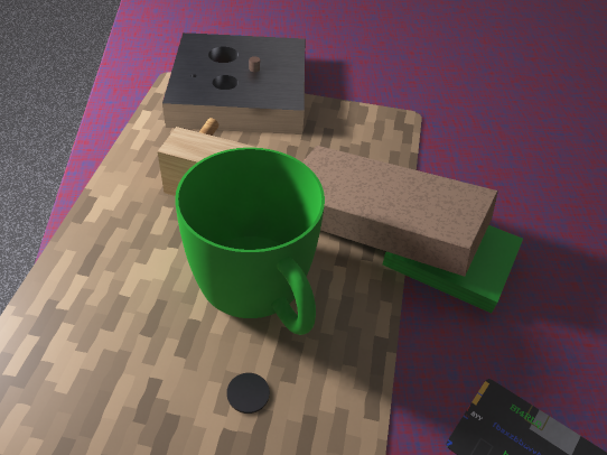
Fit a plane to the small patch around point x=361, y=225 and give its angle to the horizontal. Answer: Approx. 90°
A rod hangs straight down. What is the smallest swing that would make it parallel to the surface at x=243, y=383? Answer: Approx. 90°
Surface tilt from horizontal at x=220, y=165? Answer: Approx. 89°
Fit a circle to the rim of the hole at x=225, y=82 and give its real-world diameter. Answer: Approx. 2.2 cm
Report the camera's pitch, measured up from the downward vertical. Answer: Approx. 43°
